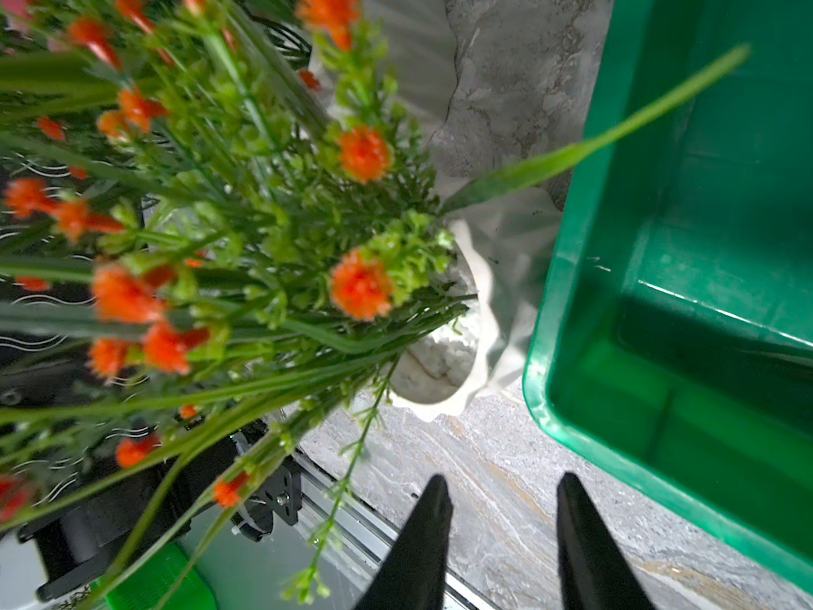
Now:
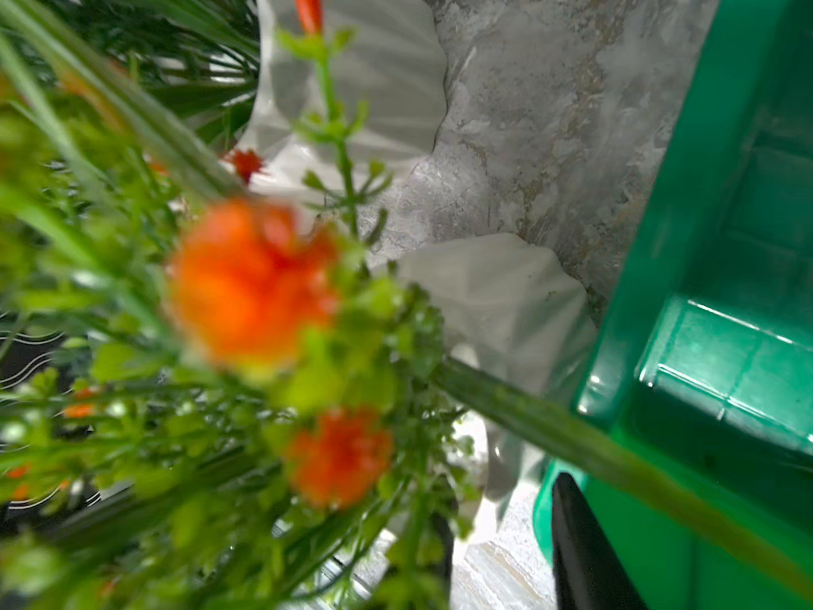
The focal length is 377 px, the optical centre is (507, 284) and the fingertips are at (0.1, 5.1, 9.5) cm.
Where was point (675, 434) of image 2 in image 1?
[654, 339]
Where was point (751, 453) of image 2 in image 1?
[716, 345]
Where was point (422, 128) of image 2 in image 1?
[438, 98]
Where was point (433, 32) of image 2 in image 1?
[445, 19]
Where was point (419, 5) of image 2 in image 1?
out of view
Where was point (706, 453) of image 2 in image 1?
[677, 349]
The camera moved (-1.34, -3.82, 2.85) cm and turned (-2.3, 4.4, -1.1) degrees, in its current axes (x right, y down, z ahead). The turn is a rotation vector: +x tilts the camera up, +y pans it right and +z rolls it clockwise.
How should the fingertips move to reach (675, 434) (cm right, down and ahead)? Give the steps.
In image 1: (654, 339)
Lens distortion: small
Without the rotation = (654, 339) rotated by (2.3, -4.4, 1.1) degrees = (620, 325)
Disparity in y = 325 − 434 = -109 px
Pixels from centre = 325 − 284 = 41 px
Depth = (focal length × move down − pixels from centre × move ahead) / disparity = (377 × (-3.82) − 41 × 2.85) / (-109) = (-1440.14 − 116.85) / (-109) = -1556.99 / (-109) = 14.3 cm
Right of the camera ≈ 6.4 cm
Down from the camera ≈ 5.3 cm
From the fingertips = (right, down, depth) − fingertips = (6.4, 5.3, 14.3) − (0.1, 5.1, 9.5) = (6.3, 0.2, 4.8) cm
Is that point where the fingertips would close? no
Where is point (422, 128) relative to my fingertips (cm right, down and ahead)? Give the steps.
In image 1: (438, 98)
Lens distortion: small
Without the rotation = (438, 98) rotated by (2.3, -4.4, 1.1) degrees = (410, 74)
Disparity in y = 74 − 128 = -54 px
Pixels from centre = 74 − 284 = -210 px
Depth = (focal length × move down − pixels from centre × move ahead) / disparity = (377 × (-3.82) − (-210) × 2.85) / (-54) = (-1440.14 − (-598.5)) / (-54) = -841.64 / (-54) = 15.6 cm
Right of the camera ≈ -3.5 cm
Down from the camera ≈ -6.0 cm
From the fingertips = (right, down, depth) − fingertips = (-3.5, -6.0, 15.6) − (0.1, 5.1, 9.5) = (-3.6, -11.1, 6.1) cm
Is that point where the fingertips would close? no
